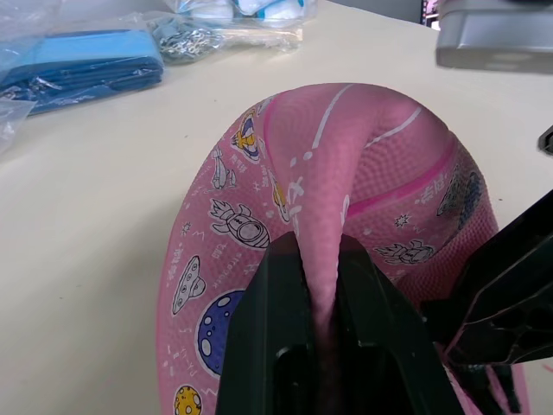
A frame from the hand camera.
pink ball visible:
no
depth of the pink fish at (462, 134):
pink fish not visible
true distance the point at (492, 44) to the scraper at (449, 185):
no scraper in view
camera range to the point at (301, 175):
73 mm
